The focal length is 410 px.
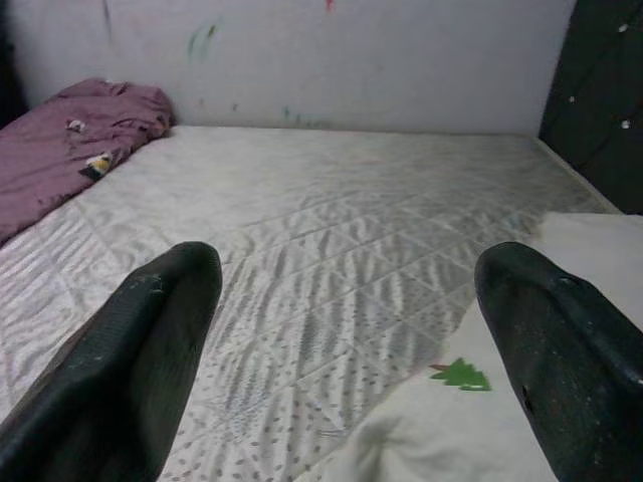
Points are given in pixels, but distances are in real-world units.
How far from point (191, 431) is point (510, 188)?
2.876 feet

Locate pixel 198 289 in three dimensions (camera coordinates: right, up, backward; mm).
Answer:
(-27, -11, -88)

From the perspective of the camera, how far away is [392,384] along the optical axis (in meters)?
0.511

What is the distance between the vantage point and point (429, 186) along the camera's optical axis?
3.290ft

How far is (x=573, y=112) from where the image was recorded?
109.8 cm

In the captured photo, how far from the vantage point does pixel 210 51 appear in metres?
1.329

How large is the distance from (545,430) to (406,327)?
21.04 inches

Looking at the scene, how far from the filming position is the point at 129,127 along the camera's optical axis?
1.256 m

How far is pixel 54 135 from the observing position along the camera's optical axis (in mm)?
1190

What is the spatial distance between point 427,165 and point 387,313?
619 millimetres

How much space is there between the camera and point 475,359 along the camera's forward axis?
14.64 inches

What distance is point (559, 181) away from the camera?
3.359ft

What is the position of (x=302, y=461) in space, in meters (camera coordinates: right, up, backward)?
(-0.021, -0.233, -0.427)

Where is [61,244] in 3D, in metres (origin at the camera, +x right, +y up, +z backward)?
(-0.505, -0.009, -0.787)

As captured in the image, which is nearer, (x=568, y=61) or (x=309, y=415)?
(x=309, y=415)

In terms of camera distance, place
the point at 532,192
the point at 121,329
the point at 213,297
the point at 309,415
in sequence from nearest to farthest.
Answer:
1. the point at 121,329
2. the point at 213,297
3. the point at 309,415
4. the point at 532,192

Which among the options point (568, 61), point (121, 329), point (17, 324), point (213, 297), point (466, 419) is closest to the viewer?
point (121, 329)

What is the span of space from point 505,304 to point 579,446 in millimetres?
30

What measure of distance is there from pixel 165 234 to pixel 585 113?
1.058 m

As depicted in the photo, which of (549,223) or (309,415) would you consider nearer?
(309,415)

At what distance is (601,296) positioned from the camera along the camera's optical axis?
70mm

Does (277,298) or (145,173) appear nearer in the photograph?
(277,298)

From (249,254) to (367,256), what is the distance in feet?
0.708
